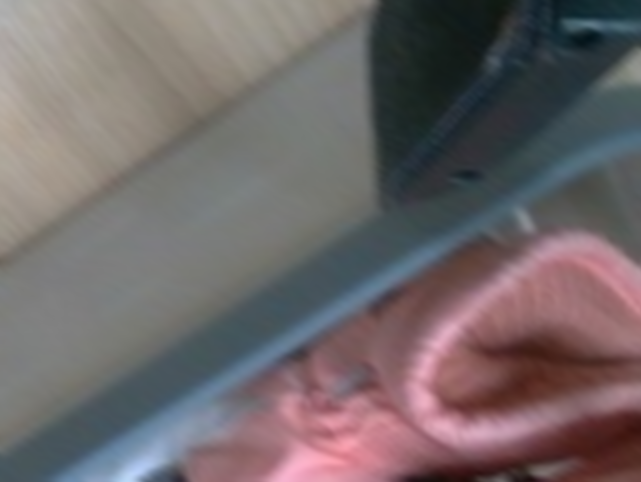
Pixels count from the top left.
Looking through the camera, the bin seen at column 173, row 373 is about 172 mm away.
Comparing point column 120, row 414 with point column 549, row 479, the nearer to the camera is point column 120, row 414.
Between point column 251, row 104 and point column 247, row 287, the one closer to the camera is point column 247, row 287.
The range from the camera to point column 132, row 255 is 209 mm.
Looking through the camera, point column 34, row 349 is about 202 mm away.
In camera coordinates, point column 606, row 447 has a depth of 213 mm.
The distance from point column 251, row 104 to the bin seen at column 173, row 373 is 84 mm.
